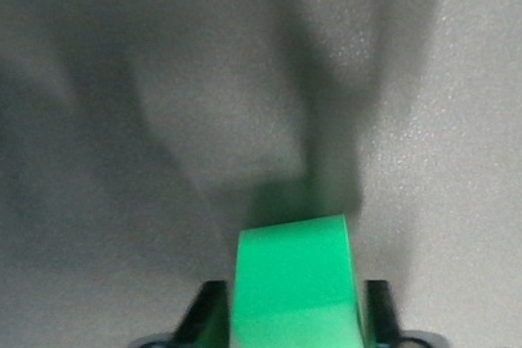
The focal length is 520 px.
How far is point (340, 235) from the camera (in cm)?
15.8
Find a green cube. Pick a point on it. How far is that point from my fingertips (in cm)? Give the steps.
Where the fingertips would meet: pixel (297, 331), depth: about 16.4 cm
Green cube: pixel (296, 318), depth: about 13.4 cm
Ahead = object depth - fingertip depth = 13.4 - 16.4 = -3.0 cm
Right of the fingertips: about 0.2 cm
Down from the fingertips: about -1.5 cm
Total distance = sqrt(ahead^2 + right^2 + down^2) = sqrt((-3.0)^2 + 0.2^2 + (-1.5)^2) = 3.4 cm
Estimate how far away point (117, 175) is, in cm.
15.1
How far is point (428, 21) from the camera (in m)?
0.128
